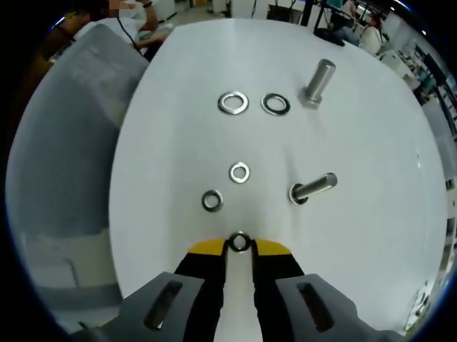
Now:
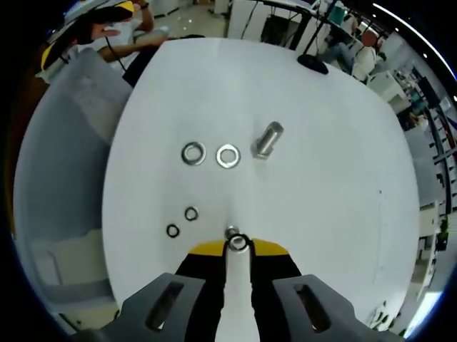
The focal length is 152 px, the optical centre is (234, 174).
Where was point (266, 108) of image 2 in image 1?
[300, 66]
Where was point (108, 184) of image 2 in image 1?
[120, 153]
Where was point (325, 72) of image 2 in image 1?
[342, 44]
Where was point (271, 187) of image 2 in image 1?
[329, 136]
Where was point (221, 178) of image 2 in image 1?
[271, 126]
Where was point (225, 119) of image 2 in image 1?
[261, 72]
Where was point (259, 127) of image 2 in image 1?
[300, 79]
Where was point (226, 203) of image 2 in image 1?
[283, 155]
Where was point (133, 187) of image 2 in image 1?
[153, 149]
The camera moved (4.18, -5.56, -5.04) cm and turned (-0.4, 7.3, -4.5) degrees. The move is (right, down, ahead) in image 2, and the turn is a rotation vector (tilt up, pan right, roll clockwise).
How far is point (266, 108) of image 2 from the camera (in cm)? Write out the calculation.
Same point in image 1: (300, 66)
Lens distortion: too large to triangulate
Depth by eye: about 25.2 cm
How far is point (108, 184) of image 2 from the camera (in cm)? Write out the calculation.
Same point in image 1: (120, 153)
Lens distortion: too large to triangulate
Depth by eye: about 18.1 cm
